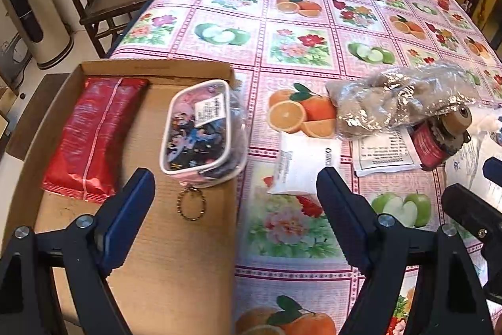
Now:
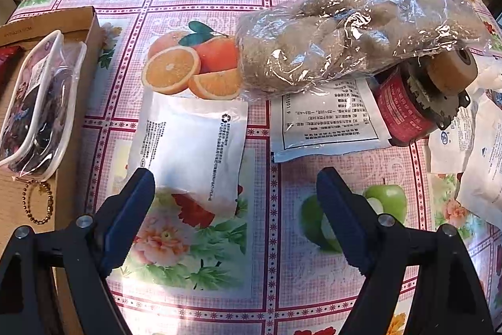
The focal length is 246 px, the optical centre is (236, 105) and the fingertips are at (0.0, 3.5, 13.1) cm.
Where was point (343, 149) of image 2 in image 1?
[394, 169]
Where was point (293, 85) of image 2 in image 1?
[370, 131]
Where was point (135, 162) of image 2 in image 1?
[273, 176]
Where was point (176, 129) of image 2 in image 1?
[299, 156]
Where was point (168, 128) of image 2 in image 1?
[294, 155]
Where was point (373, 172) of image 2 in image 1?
[410, 185]
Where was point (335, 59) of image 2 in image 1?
[392, 116]
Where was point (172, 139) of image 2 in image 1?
[297, 162]
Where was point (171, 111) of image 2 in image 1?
[294, 144]
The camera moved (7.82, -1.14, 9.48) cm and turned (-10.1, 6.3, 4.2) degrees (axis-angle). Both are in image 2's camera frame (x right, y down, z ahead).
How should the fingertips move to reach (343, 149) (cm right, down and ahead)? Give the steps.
Same point in image 1: (394, 169)
Lens distortion: too large to triangulate
Depth by eye ~ 14.7 cm
Right of the camera ~ 6.9 cm
Down from the camera ~ 2.9 cm
From the fingertips = (right, down, depth) - fingertips = (6.9, 2.9, 14.7) - (0.0, 3.5, 13.1) = (6.9, -0.6, 1.6) cm
If I closed now, would that point be between the fingertips? no
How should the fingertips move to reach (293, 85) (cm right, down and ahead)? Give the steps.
Same point in image 1: (370, 131)
Lens distortion: too large to triangulate
Depth by eye ~ 15.0 cm
Right of the camera = (x - centre x) * depth / focal length = (293 - 236) * 15.0 / 246 = 3.5 cm
Down from the camera = (y - centre y) * depth / focal length = (85 - 105) * 15.0 / 246 = -1.2 cm
From the fingertips = (right, down, depth) - fingertips = (3.5, -1.2, 15.0) - (0.0, 3.5, 13.1) = (3.5, -4.7, 1.9) cm
If I closed now, would that point be between the fingertips? no
